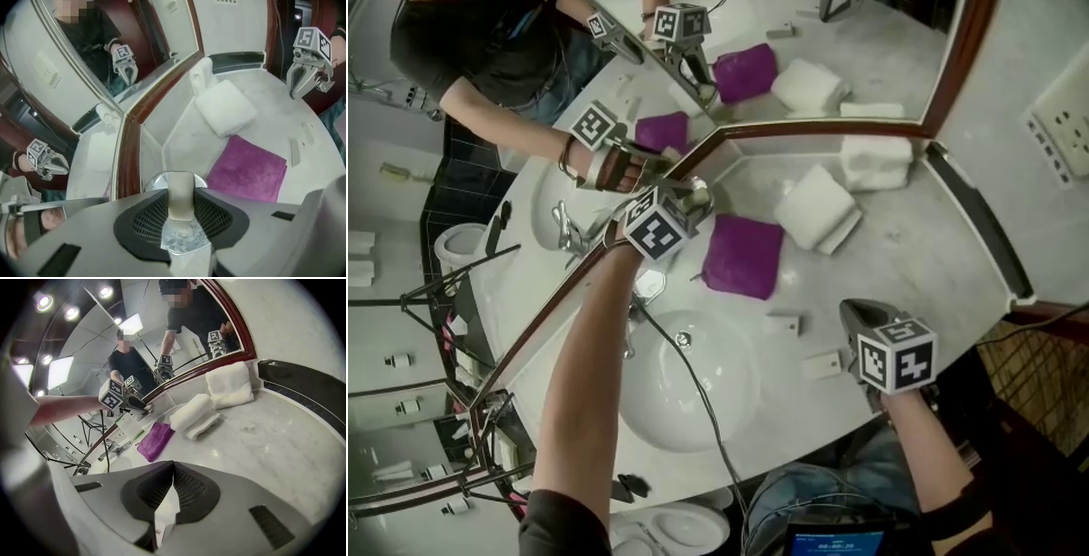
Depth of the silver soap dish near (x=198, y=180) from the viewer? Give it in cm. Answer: about 11.7 cm
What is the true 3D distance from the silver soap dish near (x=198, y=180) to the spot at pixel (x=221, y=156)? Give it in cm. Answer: about 9.5 cm
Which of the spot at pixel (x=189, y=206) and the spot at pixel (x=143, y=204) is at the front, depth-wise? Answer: the spot at pixel (x=143, y=204)
